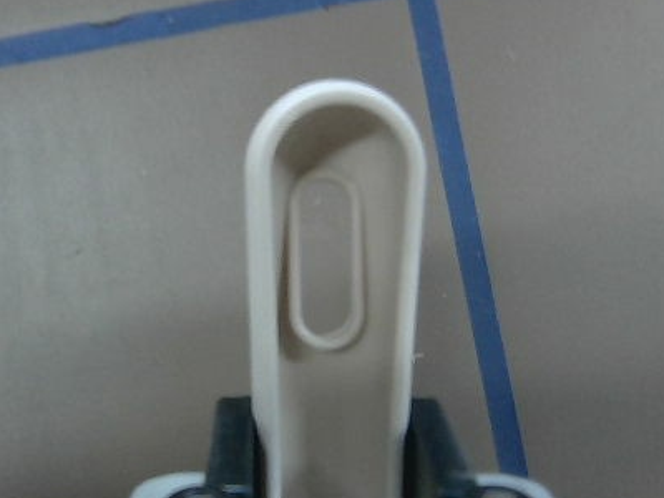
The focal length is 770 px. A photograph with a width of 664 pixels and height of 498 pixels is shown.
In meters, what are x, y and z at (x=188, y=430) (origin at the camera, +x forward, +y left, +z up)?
(0.260, 0.049, -0.063)

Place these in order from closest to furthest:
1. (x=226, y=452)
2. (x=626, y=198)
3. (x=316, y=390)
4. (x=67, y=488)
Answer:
(x=226, y=452) < (x=316, y=390) < (x=67, y=488) < (x=626, y=198)

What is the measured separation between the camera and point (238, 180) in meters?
0.27

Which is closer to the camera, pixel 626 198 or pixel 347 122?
pixel 347 122

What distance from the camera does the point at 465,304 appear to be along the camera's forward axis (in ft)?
0.89

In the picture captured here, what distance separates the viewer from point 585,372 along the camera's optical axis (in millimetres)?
273

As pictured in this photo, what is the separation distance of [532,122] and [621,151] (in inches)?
1.31

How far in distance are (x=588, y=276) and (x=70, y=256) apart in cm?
18.1

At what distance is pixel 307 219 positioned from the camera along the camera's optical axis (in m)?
0.26

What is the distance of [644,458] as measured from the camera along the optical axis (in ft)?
0.89

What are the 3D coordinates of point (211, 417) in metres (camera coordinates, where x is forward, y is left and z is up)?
(0.261, 0.042, -0.058)

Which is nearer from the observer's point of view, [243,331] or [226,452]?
[226,452]

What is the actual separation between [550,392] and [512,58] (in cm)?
11.8

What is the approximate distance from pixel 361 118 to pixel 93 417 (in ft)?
0.55

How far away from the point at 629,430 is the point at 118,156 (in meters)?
0.20

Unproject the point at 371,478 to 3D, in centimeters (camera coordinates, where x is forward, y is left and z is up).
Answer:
(15.6, -0.8, -4.7)

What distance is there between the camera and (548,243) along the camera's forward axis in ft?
0.91

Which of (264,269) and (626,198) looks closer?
(264,269)

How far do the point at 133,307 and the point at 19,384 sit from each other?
47mm

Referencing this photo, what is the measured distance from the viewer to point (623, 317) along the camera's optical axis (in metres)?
0.28

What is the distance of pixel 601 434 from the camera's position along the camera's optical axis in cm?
27.1

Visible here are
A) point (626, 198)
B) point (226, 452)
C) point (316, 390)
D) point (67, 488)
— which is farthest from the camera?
point (626, 198)

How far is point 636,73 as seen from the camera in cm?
28.5
